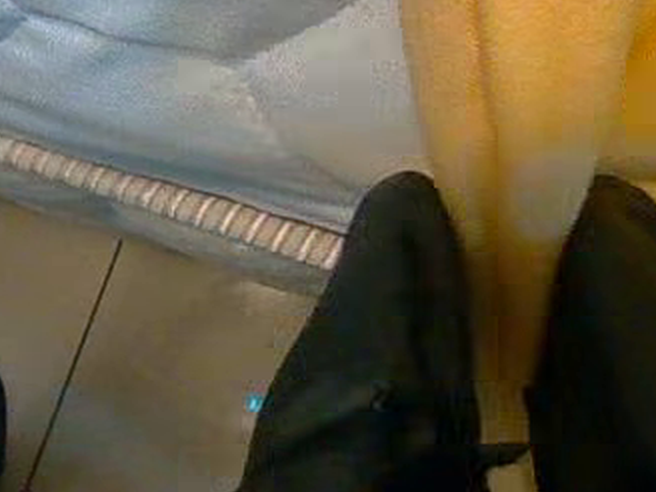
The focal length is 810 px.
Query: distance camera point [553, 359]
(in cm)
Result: 7.5 centimeters
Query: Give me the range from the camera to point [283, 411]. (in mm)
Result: 67 millimeters
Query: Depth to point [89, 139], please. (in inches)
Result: 6.3 inches
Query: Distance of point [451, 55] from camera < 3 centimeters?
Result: no
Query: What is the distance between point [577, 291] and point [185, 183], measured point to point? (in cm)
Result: 11.4 centimeters
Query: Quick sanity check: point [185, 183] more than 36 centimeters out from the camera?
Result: no
